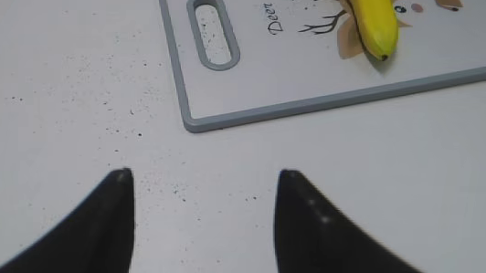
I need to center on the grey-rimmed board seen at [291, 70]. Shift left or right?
Right
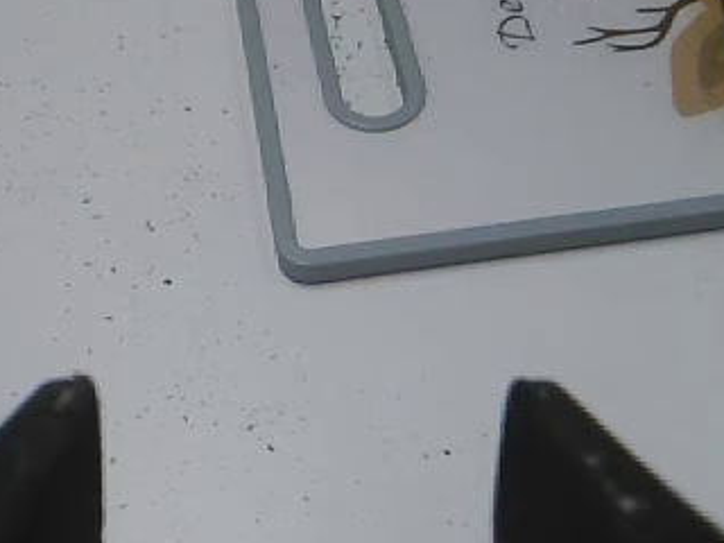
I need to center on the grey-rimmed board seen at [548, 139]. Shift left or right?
Right
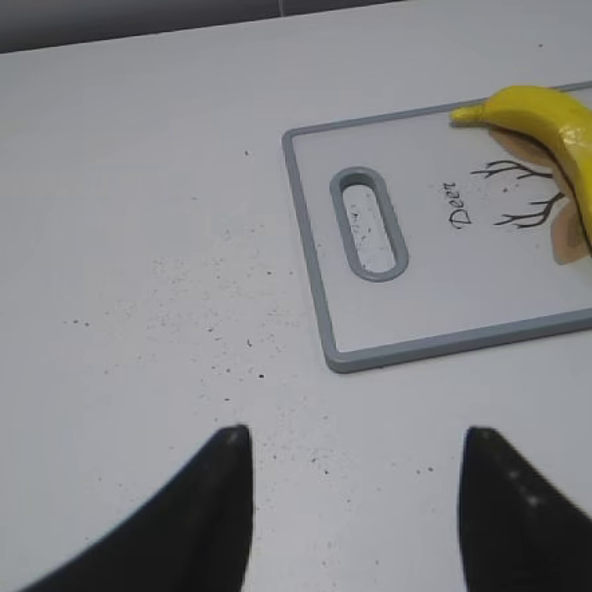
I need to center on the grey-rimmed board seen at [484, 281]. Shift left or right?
Right
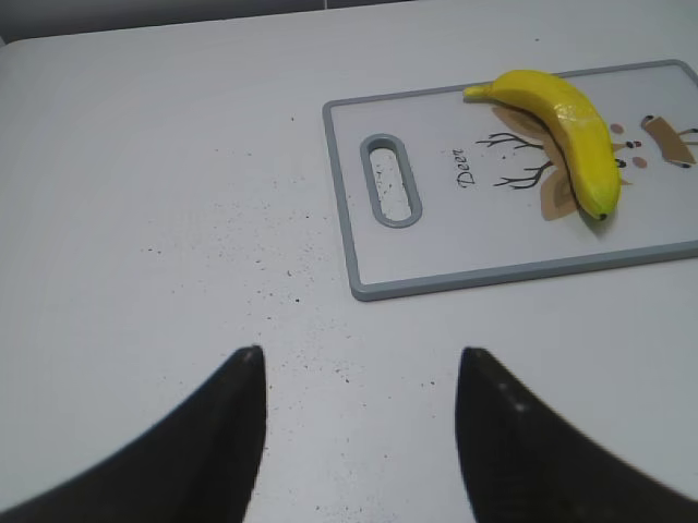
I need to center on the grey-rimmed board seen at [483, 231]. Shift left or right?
Right
